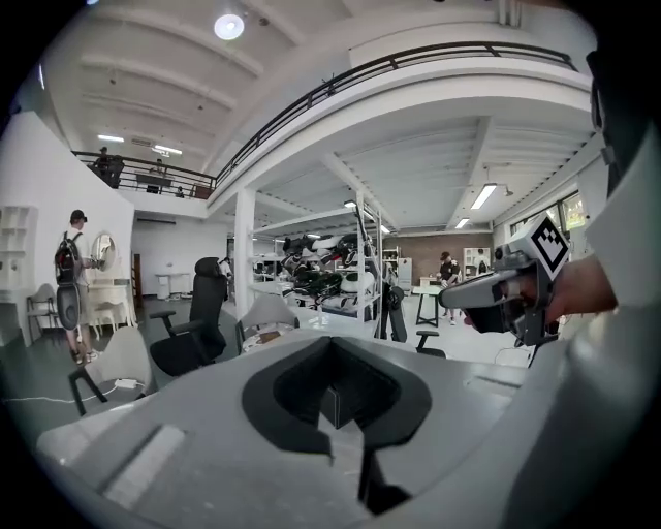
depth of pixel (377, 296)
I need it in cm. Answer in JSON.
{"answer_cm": 170.2}

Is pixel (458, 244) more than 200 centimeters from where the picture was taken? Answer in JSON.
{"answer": true}

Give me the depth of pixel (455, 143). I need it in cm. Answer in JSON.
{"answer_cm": 143.6}

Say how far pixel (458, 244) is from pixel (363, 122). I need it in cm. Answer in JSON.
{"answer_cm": 580.9}

